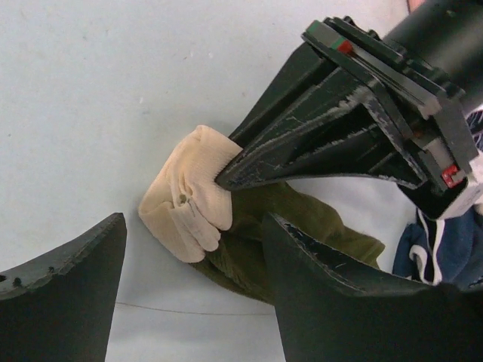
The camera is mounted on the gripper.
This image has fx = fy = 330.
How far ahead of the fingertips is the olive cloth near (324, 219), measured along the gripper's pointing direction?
4.8 centimetres
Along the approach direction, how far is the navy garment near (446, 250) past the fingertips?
7.8 centimetres
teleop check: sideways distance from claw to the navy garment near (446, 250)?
Right 26.5 centimetres
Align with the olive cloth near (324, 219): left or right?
Right
